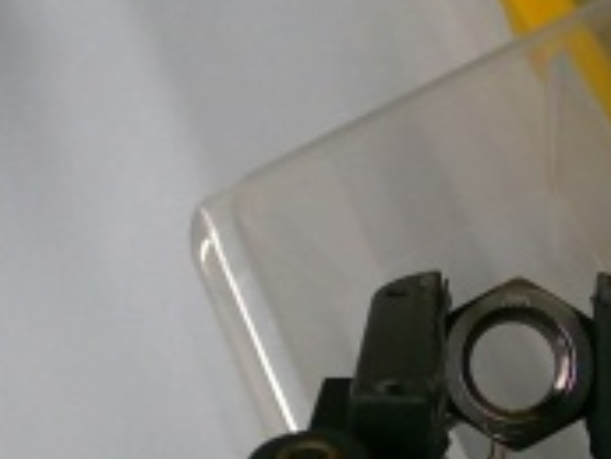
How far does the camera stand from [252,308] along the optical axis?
0.139 meters

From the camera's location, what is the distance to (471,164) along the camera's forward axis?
7.10 inches

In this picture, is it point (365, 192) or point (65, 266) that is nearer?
point (365, 192)

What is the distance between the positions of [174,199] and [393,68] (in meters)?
0.086

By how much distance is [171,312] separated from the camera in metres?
0.259

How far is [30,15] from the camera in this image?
1.027ft

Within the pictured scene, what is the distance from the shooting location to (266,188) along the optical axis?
0.148 m

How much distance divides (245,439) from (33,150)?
0.431 feet

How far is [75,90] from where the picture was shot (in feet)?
0.974

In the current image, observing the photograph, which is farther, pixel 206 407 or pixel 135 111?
pixel 135 111

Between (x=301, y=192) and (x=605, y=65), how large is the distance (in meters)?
0.071

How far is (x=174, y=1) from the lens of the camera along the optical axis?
0.978 ft

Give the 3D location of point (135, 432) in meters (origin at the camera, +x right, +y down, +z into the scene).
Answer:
(-0.052, 0.064, 0.249)

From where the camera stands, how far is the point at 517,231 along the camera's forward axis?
0.228 meters

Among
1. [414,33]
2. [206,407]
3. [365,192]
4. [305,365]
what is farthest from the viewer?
[414,33]

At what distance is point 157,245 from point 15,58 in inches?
3.81

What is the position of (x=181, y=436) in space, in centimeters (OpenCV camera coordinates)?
(-3.7, 6.4, 24.5)

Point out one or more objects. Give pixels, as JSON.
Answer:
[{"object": "clear drawer", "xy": [400, 234]}, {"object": "hex nut", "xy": [517, 361]}]
